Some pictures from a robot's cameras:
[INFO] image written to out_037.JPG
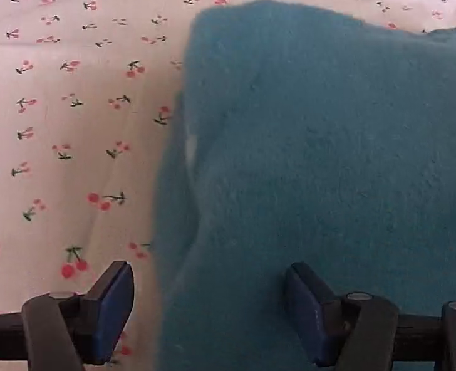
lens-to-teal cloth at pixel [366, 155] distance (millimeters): 184
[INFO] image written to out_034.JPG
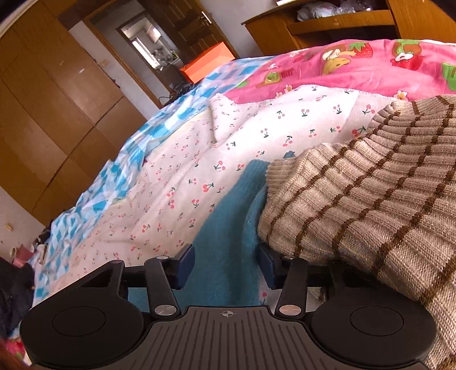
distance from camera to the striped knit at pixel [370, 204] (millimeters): 92
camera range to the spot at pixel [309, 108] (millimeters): 237
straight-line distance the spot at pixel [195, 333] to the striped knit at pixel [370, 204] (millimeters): 98
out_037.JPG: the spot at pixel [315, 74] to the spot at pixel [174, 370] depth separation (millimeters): 81
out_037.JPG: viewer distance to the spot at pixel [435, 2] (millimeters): 418
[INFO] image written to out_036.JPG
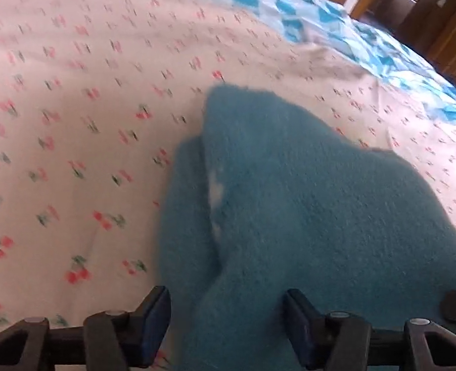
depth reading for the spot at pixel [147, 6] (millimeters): 438
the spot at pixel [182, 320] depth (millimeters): 160
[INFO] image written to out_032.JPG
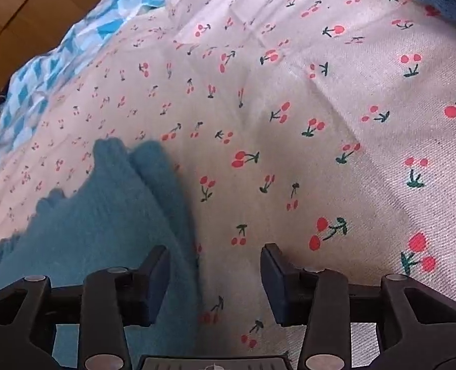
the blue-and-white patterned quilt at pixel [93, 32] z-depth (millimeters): 641
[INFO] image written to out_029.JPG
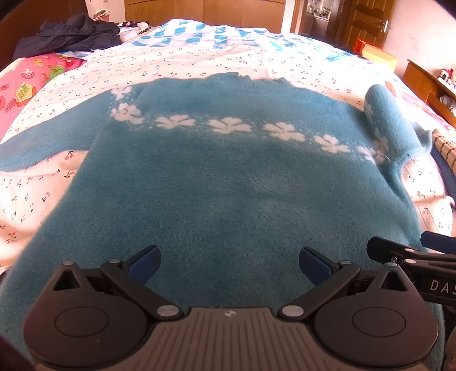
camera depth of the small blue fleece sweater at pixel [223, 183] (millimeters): 201
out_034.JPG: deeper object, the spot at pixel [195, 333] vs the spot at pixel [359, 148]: spot at pixel [359, 148]
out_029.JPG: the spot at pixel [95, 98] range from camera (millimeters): 282
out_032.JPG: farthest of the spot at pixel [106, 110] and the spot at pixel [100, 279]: spot at pixel [106, 110]
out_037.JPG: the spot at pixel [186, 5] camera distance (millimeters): 364
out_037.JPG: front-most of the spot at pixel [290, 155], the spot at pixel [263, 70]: spot at pixel [290, 155]
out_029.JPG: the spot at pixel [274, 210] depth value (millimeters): 188
